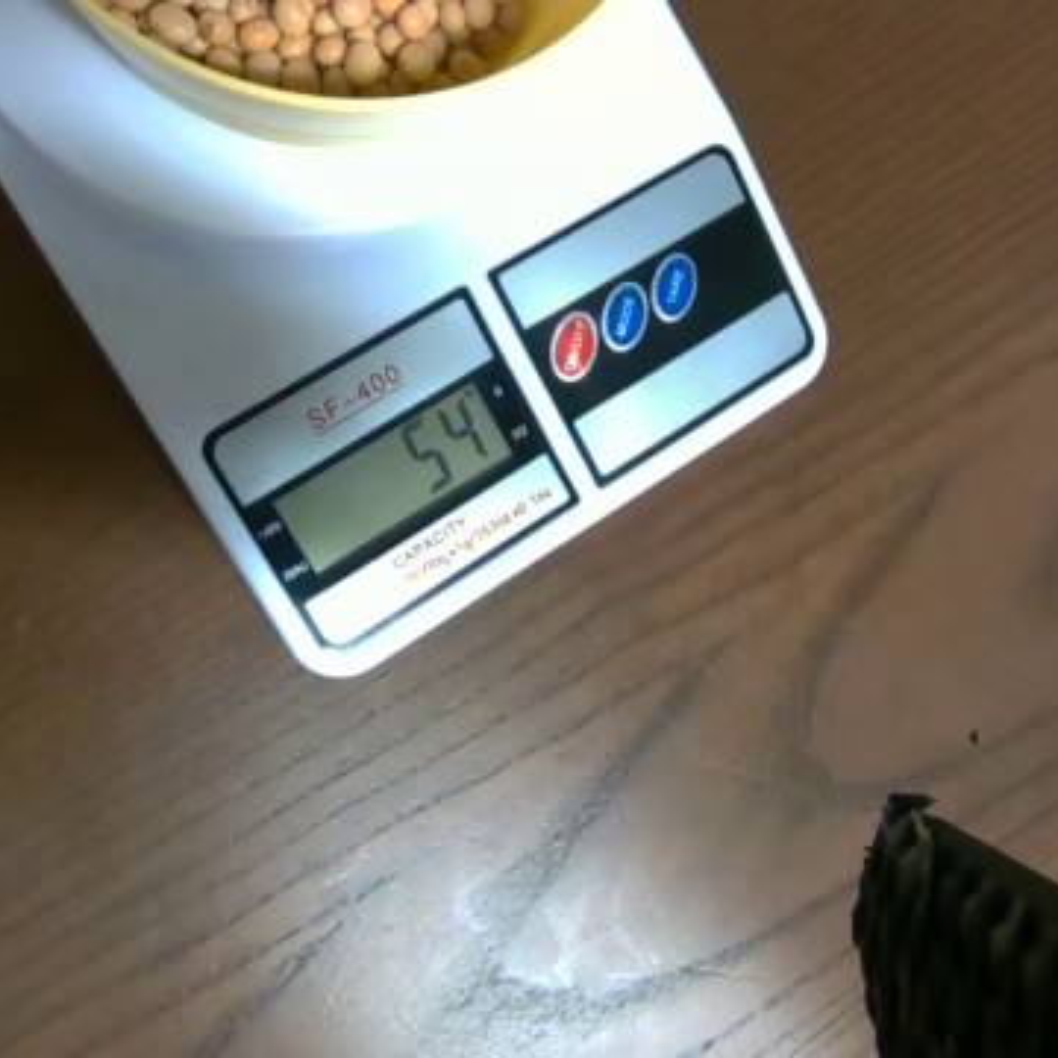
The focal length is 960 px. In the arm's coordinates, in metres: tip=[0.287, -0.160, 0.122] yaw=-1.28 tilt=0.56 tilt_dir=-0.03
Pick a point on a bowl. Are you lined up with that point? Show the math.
Bowl: pixel (330, 60)
Going straight down, the gripper lands at: (311, 710)
Offset right in the picture ≈ -0.004 m
Offset up in the picture ≈ 0.126 m
Picture right, in the arm's axes = (cos(yaw), sin(yaw)) = (cos(-1.28), sin(-1.28)) = (0.287, -0.958)
Picture up, in the arm's axes = (-sin(yaw), cos(yaw)) = (0.958, 0.287)
Move = offset right × picture right + offset up × picture up = -0.004 × (0.287, -0.958) + 0.126 × (0.958, 0.287) = (0.120, 0.040) m
Target = tip + move = (0.287, -0.160) + (0.120, 0.040) = (0.407, -0.120) m
Length of the move = √(0.120² + 0.040²) = 0.126 m
Lined up (within 0.02 m)? 0.126 ≥ 0.02, so no
